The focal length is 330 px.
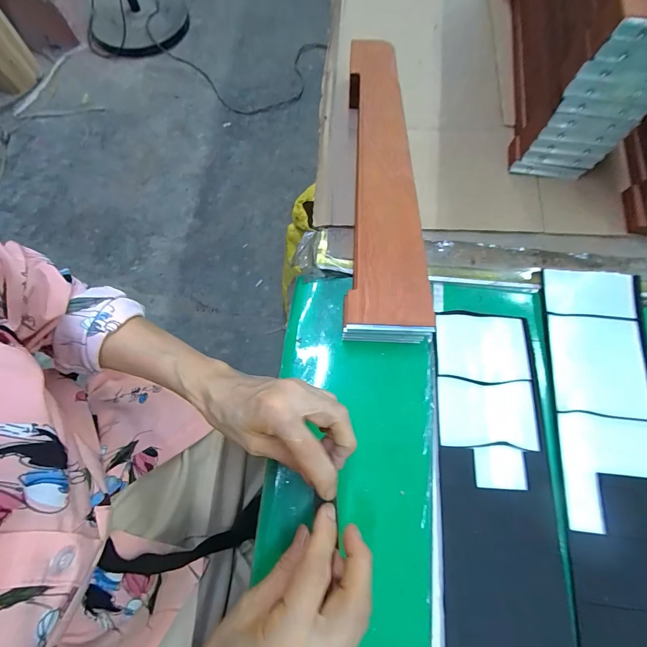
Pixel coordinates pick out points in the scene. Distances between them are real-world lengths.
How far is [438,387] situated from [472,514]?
4.48 inches

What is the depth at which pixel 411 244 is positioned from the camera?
317mm

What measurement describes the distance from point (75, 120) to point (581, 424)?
184.6cm

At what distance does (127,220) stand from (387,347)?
1.225 metres

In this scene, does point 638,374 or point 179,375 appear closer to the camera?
point 179,375

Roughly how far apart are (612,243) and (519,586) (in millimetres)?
361

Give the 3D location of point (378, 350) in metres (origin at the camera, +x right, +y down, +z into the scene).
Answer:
(0.055, 0.027, 0.338)

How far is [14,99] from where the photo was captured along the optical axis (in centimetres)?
139.0

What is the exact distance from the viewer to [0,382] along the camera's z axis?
0.168 m

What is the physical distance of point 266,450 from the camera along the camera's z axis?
240 mm

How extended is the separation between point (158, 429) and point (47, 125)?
1627 millimetres

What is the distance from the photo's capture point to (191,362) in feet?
0.909

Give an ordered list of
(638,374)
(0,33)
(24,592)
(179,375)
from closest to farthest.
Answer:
(24,592), (179,375), (638,374), (0,33)

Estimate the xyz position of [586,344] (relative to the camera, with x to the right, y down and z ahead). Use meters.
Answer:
(0.261, 0.021, 0.333)

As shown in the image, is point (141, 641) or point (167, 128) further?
point (167, 128)

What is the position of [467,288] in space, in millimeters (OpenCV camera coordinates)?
(155, -37, 359)

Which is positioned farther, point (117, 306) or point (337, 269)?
point (337, 269)

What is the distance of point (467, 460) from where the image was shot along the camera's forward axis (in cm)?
30.0

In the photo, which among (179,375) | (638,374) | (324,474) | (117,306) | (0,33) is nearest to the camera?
(324,474)

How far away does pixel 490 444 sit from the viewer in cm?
30.3

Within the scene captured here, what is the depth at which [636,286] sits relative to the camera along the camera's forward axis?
350 mm

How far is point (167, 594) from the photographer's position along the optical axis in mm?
345

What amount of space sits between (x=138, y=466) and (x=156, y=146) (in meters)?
1.377
